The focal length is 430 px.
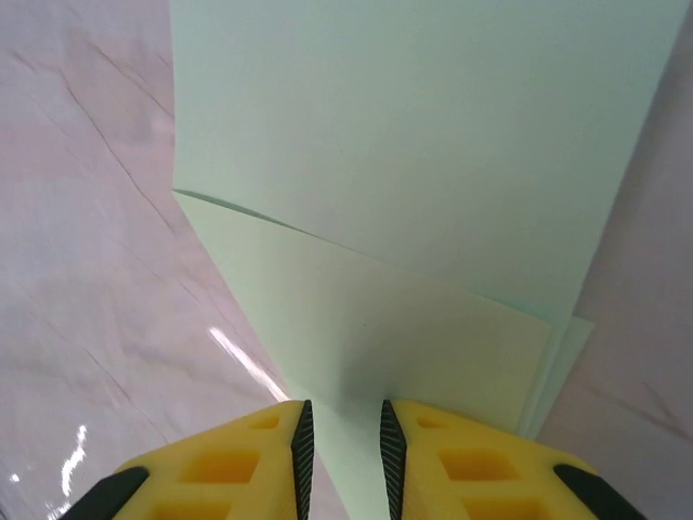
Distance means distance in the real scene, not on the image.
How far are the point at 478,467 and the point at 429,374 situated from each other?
2.1 cm

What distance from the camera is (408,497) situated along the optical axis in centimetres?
6.7

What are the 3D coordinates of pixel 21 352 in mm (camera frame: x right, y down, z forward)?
(-133, 38, 176)

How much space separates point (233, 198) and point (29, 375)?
0.143 m

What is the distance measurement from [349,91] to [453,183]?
27 millimetres

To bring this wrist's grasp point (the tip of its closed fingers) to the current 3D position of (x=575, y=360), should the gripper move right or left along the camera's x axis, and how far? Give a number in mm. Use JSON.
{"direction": "right", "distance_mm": 39}

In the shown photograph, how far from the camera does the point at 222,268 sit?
0.356 ft

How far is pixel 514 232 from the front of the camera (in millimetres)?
73

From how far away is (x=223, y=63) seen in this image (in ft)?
0.308

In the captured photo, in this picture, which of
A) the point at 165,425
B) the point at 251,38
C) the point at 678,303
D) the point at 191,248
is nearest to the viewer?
the point at 678,303

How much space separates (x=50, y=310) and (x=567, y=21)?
0.178m

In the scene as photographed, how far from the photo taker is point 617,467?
0.074m

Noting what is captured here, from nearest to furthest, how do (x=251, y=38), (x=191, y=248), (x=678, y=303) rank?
(x=678, y=303) → (x=251, y=38) → (x=191, y=248)

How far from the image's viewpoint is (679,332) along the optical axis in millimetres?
65

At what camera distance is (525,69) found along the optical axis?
0.067 metres

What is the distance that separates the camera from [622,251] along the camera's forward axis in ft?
0.217

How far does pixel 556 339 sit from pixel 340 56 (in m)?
0.065

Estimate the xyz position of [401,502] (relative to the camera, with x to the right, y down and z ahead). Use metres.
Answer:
(0.011, 0.042, 0.074)

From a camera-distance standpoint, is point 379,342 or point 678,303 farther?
point 379,342

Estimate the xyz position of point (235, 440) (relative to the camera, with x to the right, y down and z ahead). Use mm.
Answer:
(-18, 30, 72)

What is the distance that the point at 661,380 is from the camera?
68mm

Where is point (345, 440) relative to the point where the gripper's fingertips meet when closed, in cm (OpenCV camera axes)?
(0.0, 0.8, 1.0)

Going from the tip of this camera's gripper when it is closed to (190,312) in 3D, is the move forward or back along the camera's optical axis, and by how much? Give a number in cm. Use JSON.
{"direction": "forward", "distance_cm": 2.6}

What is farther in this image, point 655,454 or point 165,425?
point 165,425

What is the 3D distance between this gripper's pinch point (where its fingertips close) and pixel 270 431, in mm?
24

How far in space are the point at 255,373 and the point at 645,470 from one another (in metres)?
0.085
